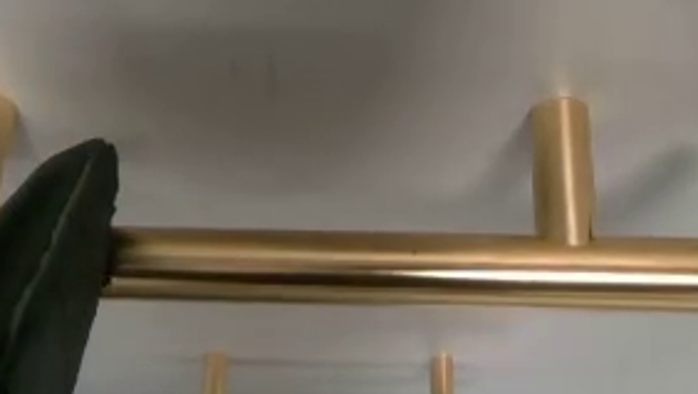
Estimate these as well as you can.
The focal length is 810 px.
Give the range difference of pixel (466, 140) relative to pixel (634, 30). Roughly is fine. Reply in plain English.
The distance from the camera to pixel (466, 140) exceeds that to pixel (634, 30) by 0.03 m.

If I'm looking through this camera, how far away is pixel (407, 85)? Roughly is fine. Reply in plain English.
From the viewpoint of this photo, pixel (407, 85) is 0.14 m away.

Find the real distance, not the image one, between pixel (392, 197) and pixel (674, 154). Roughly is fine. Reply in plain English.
The segment joining pixel (392, 197) and pixel (674, 154) has a length of 0.06 m.

